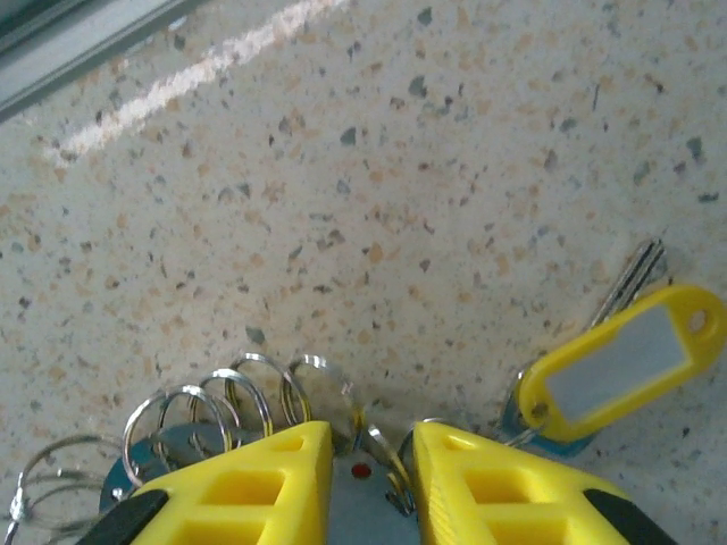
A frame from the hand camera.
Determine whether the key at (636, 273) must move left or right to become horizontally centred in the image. Left
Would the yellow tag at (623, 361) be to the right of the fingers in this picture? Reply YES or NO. YES
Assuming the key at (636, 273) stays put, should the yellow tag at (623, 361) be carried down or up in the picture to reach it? Up
